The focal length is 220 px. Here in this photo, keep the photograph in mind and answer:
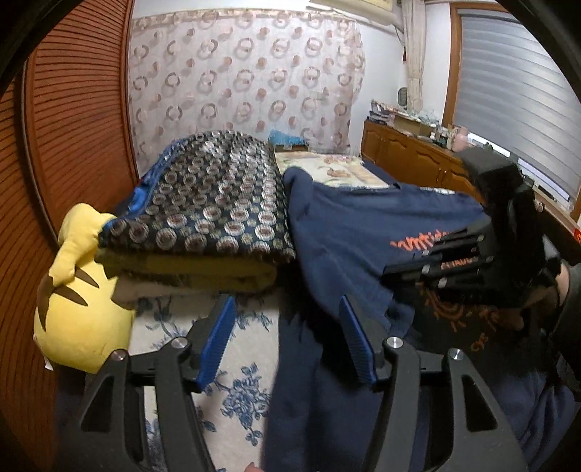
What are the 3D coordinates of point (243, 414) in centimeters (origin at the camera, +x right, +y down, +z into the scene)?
(-2.8, 10.9, 10.9)

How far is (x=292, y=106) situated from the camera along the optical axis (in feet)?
5.865

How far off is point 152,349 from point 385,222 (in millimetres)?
307

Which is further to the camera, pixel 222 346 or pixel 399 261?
pixel 399 261

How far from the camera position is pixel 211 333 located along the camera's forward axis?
0.081 meters

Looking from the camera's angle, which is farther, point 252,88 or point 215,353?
point 252,88

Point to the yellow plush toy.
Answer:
(76,291)

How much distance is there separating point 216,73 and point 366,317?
2.059 m

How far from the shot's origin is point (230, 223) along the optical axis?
0.166 metres

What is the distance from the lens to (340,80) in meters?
1.673

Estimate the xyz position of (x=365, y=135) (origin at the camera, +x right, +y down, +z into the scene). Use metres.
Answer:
(0.823, -1.141, 2.100)

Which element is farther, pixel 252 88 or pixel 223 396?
pixel 252 88

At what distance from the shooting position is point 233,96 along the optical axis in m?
1.590

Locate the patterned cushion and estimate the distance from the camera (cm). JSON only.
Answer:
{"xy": [214, 203], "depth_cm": 18.7}

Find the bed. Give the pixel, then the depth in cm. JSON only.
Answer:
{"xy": [232, 363], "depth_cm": 13.8}

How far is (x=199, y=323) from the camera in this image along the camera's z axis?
8.6 cm

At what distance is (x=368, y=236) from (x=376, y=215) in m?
0.063

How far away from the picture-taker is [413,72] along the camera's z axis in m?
1.444

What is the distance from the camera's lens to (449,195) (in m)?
0.410

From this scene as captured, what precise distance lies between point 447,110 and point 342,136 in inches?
44.45
